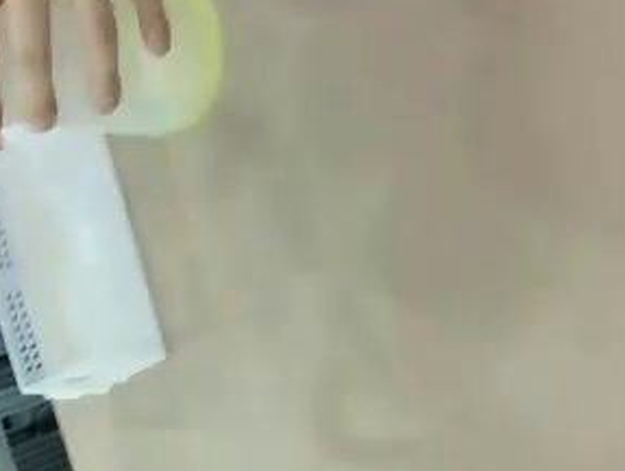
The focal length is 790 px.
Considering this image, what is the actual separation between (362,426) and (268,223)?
0.162 m

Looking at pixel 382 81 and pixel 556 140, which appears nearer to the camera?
pixel 556 140

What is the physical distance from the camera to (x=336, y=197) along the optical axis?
0.528 metres

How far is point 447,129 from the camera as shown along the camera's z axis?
0.455 meters

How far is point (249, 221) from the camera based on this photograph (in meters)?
0.596

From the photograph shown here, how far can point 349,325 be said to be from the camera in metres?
0.544

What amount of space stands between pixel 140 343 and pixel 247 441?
135 mm

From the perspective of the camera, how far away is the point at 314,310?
1.858 feet

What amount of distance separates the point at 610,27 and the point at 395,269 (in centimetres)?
20.8

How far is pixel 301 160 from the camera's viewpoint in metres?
0.545

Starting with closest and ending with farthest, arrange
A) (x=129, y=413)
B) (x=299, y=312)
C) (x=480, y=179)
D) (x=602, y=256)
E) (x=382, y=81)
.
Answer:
(x=602, y=256), (x=480, y=179), (x=382, y=81), (x=299, y=312), (x=129, y=413)

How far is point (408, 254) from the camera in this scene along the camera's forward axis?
0.495 meters

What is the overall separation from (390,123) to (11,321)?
20.49 inches

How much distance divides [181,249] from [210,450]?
188 mm

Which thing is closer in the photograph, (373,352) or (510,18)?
(510,18)

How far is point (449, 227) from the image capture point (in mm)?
468

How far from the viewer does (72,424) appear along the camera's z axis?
2.979ft

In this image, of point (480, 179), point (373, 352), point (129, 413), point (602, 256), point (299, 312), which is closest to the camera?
point (602, 256)

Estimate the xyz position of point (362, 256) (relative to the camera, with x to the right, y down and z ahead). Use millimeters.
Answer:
(34, 13, 524)

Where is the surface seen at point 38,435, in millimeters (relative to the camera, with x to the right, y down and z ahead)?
(-695, 503, 1872)

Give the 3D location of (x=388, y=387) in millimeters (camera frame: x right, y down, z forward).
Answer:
(53, 101, 526)

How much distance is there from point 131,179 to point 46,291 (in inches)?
8.74

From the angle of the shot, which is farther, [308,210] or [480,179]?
[308,210]
